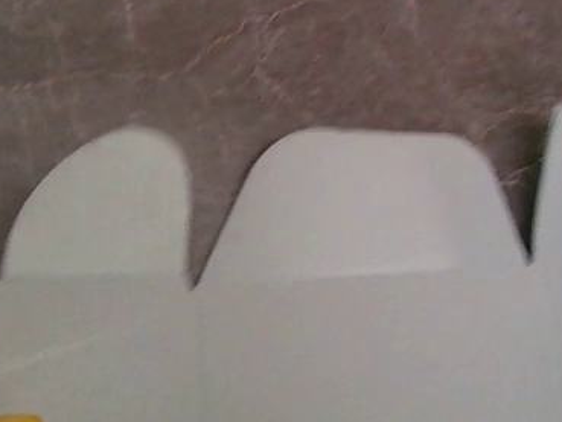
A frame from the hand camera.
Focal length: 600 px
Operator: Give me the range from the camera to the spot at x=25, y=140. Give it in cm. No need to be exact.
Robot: 13 centimeters
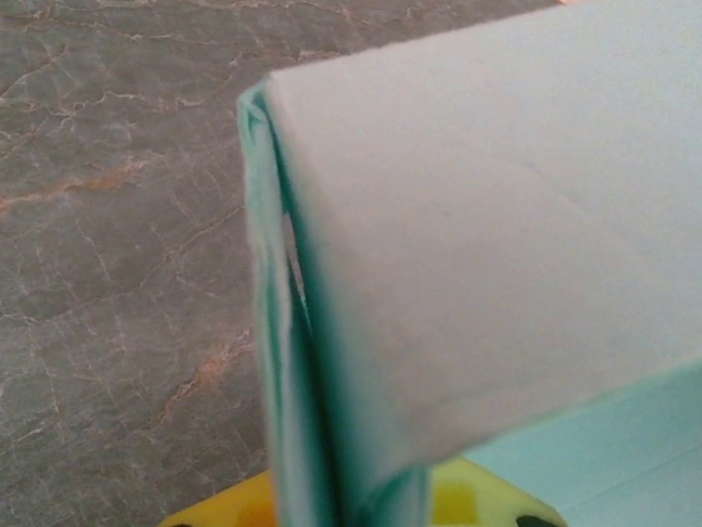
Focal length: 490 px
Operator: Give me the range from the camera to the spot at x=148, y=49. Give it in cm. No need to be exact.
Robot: 26 centimeters
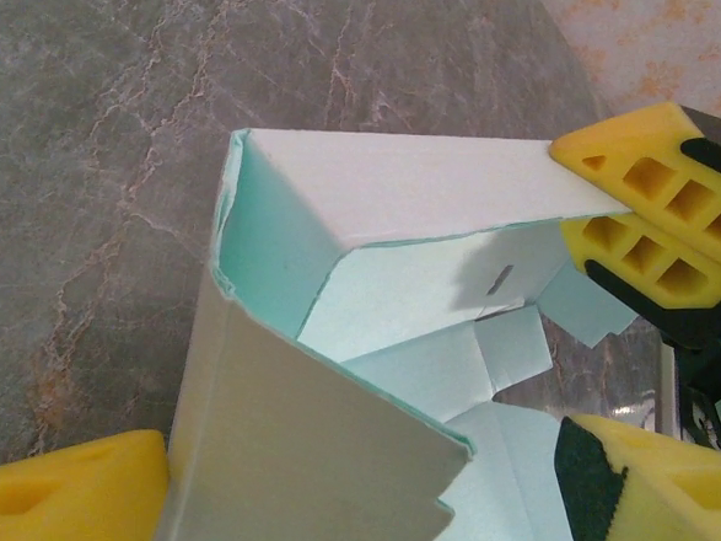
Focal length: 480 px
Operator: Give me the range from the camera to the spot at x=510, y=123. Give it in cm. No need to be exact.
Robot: 37 centimeters
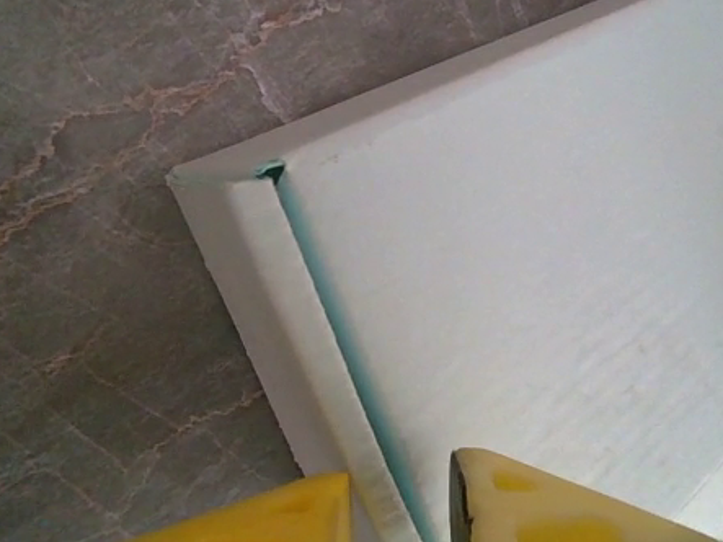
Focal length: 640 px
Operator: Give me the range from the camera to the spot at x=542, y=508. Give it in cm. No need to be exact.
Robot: 7 centimeters
